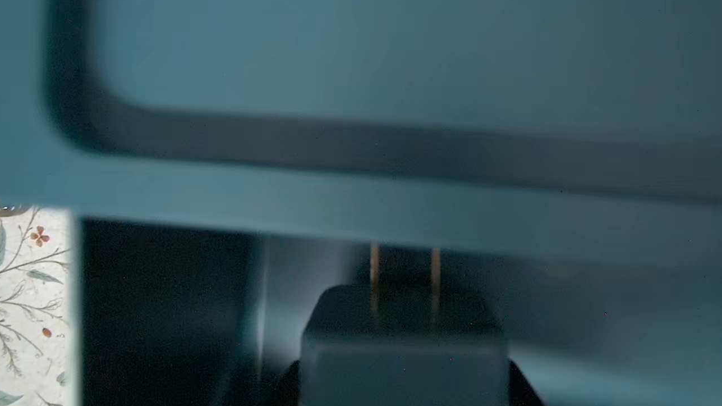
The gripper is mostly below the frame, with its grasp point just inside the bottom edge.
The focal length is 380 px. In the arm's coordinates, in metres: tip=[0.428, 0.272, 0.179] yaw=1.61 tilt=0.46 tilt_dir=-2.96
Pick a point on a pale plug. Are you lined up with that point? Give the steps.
Pale plug: at (401, 395)
Going straight down, the gripper lands at: (412, 381)
Offset right in the picture ~ -0.001 m
Offset up in the picture ~ 0.012 m, after correcting for the viewing angle (in raw pixels, the point is below the landing spot)
Picture right, in the arm's axes = (cos(yaw), sin(yaw)) = (cos(1.61), sin(1.61)) = (-0.039, 0.999)
Picture up, in the arm's axes = (-sin(yaw), cos(yaw)) = (-0.999, -0.039)
Move = offset right * picture right + offset up * picture up = -0.001 * (-0.039, 0.999) + 0.012 * (-0.999, -0.039) = (-0.012, -0.001) m
Target = tip + move = (0.428, 0.272) + (-0.012, -0.001) = (0.416, 0.271) m
Distance to move = sqrt((-0.012)**2 + (-0.001)**2) = 0.012 m
Lined up (within 0.02 m)? 0.012 < 0.02, so yes
